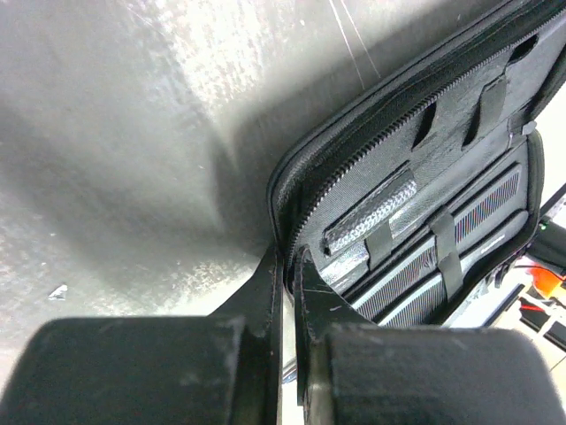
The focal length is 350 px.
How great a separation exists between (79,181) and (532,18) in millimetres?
181

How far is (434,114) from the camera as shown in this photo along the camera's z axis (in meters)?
0.139

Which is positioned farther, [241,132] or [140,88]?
[241,132]

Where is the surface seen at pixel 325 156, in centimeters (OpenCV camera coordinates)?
(1.3, -2.0, 12.0)

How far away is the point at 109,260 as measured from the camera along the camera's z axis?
0.099 m

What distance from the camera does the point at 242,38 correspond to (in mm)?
88

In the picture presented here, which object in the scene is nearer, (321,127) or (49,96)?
(49,96)

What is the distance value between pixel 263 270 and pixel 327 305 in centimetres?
3.5

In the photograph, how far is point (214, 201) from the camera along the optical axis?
112mm

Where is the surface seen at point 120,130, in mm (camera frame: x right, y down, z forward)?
(-40, -20, 82)

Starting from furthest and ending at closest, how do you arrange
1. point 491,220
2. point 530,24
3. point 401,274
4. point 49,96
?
point 491,220 → point 401,274 → point 530,24 → point 49,96

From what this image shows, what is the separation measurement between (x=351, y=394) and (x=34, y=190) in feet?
0.268

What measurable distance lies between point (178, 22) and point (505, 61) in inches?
5.66

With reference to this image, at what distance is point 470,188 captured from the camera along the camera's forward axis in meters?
0.210

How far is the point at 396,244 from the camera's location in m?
0.192

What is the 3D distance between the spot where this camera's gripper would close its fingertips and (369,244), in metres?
0.044

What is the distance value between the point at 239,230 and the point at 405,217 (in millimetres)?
97

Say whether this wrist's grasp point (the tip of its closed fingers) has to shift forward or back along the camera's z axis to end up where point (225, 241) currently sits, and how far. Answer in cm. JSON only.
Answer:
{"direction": "back", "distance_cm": 2.4}

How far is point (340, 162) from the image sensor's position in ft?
0.387

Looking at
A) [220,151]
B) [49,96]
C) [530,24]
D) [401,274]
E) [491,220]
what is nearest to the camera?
[49,96]

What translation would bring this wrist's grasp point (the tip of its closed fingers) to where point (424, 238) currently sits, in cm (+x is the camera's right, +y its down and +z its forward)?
(8.1, -0.4, 5.6)

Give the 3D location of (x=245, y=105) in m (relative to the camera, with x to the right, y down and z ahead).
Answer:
(-0.012, -0.031, 0.100)

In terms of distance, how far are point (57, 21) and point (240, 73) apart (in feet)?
0.138

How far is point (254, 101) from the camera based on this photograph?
0.100 m

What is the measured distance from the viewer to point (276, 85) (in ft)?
0.335

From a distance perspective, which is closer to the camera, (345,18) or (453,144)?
(345,18)

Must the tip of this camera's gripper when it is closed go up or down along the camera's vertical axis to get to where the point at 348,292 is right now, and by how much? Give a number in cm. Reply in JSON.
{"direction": "down", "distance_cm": 2.4}
